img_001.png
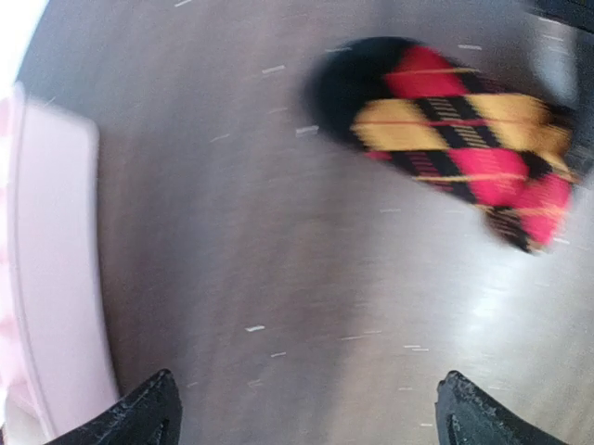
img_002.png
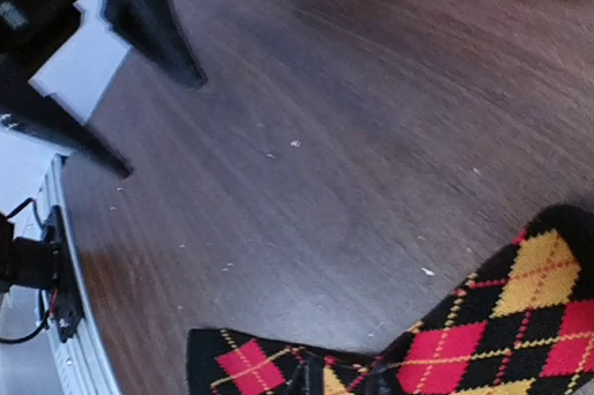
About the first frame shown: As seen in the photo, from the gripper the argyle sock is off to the right.
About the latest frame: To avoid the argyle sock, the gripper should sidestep left.
